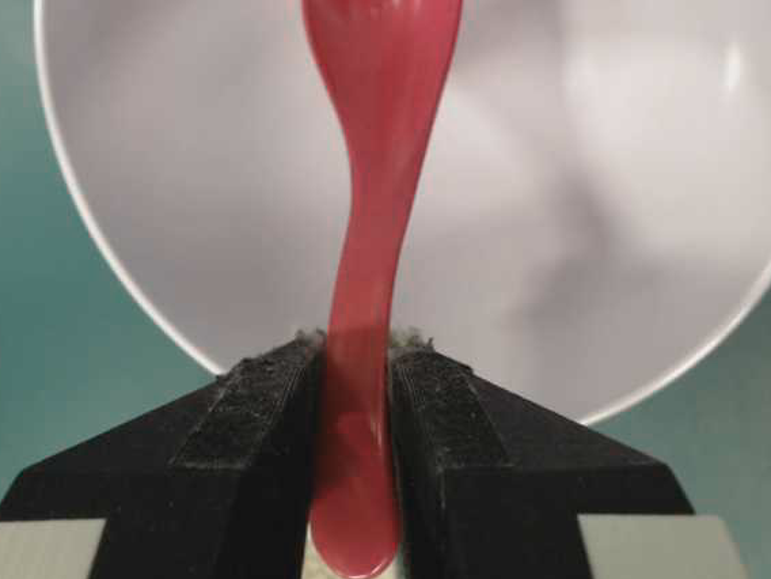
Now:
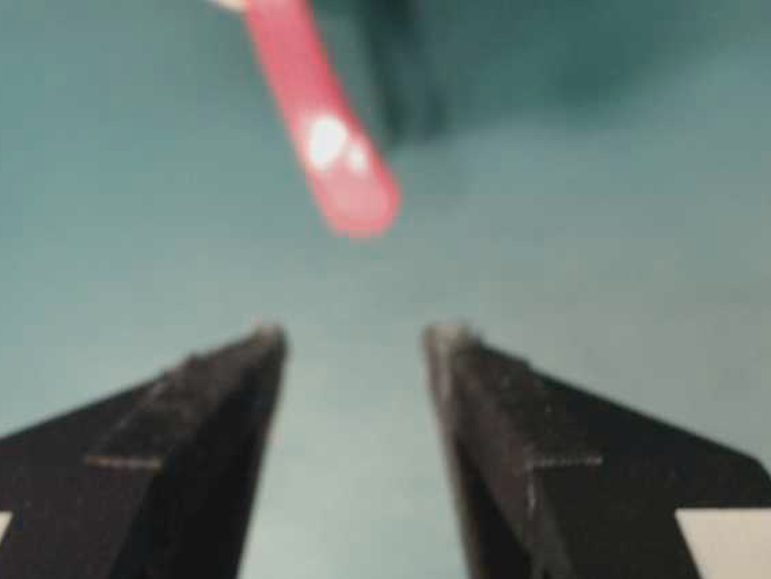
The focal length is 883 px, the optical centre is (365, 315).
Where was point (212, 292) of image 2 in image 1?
out of view
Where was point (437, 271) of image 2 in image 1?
out of view
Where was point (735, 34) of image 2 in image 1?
out of view
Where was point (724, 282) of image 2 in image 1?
out of view
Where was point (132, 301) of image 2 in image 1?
out of view
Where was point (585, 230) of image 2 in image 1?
out of view
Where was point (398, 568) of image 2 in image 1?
out of view
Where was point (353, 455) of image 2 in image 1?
out of view
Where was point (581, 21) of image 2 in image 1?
out of view
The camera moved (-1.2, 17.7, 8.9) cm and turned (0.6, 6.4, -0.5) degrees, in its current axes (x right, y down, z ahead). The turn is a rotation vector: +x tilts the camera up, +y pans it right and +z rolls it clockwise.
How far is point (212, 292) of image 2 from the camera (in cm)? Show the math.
In image 1: out of view, so can't triangulate
Depth by eye ~ 24.1 cm
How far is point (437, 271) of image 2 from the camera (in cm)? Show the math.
In image 1: out of view, so can't triangulate
Depth by eye ~ 22.4 cm
